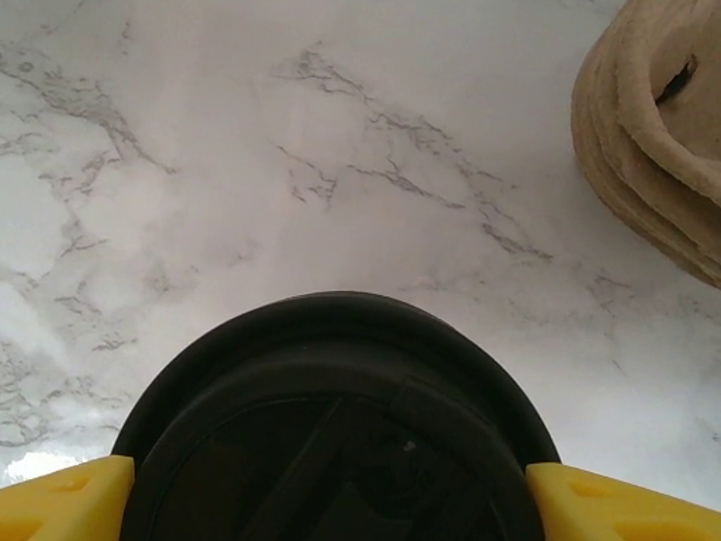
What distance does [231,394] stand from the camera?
7.9cm

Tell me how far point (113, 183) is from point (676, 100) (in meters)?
0.203

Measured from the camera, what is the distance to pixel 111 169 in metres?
0.209

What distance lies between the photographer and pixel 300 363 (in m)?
0.079

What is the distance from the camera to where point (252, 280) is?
211 mm

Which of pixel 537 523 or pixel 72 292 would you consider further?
pixel 72 292

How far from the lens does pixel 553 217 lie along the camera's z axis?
0.723 feet

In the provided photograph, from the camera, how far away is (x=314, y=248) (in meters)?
0.213

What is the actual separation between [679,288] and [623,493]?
0.169m

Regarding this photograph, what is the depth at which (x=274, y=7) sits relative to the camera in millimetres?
217

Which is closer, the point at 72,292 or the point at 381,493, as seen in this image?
the point at 381,493

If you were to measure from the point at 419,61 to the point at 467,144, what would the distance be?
0.124ft

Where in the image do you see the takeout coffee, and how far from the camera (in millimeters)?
(333, 472), 81 millimeters

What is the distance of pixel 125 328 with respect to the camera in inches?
8.11

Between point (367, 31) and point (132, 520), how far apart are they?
0.639 feet

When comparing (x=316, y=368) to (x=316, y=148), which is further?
(x=316, y=148)

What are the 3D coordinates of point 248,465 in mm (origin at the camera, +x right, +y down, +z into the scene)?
(-17, 29, 82)

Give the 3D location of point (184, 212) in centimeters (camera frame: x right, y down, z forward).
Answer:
(-6.8, -2.2, 21.0)
